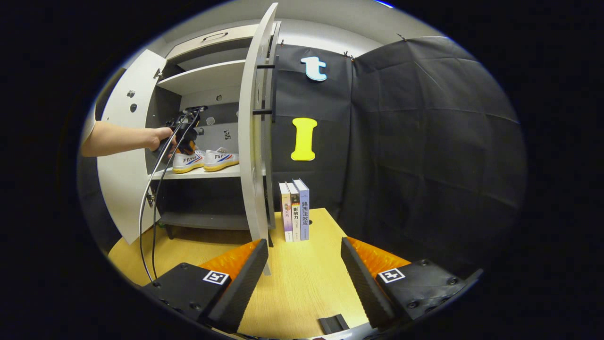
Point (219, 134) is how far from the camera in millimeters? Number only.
627
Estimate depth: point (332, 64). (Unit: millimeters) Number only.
885
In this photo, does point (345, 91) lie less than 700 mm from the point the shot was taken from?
No
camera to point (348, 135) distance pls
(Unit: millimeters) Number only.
1060
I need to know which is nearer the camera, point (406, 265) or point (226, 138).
point (406, 265)
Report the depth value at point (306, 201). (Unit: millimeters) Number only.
557
